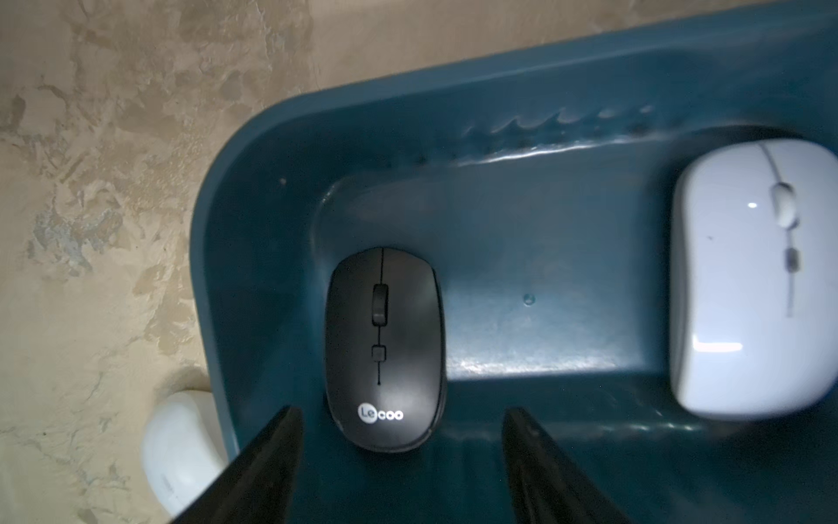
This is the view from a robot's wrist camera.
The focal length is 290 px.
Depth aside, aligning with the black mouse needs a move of 0.8 centimeters to the left and 0.1 centimeters up.
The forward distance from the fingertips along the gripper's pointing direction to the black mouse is 3.5 centimeters.
